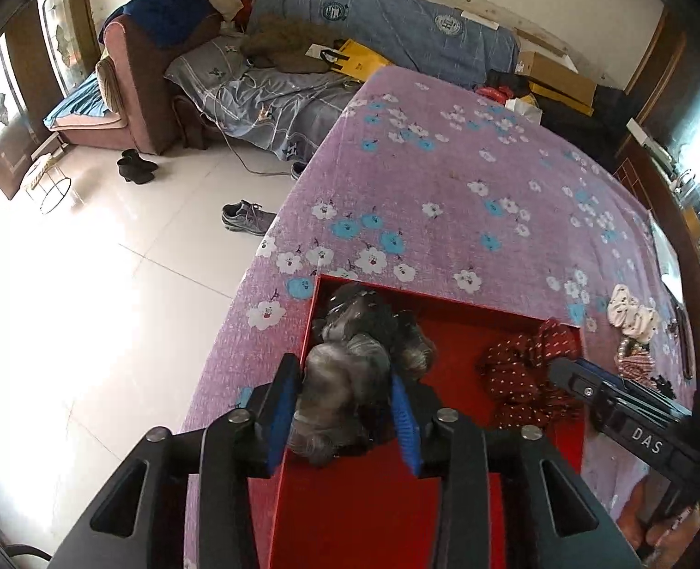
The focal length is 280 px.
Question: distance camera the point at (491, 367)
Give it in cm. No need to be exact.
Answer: 18 cm.

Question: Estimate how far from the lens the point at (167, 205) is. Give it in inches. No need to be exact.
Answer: 44 in.

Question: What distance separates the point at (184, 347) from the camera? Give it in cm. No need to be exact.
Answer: 87 cm.

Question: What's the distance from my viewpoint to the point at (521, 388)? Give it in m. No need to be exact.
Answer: 0.17 m.

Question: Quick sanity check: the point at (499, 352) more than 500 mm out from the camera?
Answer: No.

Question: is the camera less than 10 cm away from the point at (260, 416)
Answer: Yes.

